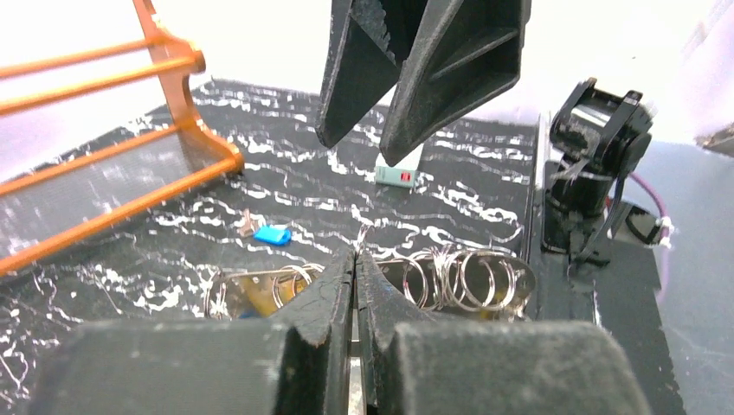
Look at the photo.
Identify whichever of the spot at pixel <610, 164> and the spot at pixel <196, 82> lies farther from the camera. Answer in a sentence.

The spot at pixel <196, 82> is deeper.

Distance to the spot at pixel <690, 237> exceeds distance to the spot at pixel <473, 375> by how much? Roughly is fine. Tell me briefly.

Approximately 404 mm.

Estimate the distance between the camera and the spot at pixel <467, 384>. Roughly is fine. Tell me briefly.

30 mm, roughly.

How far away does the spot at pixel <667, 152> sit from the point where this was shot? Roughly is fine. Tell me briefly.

588 mm.

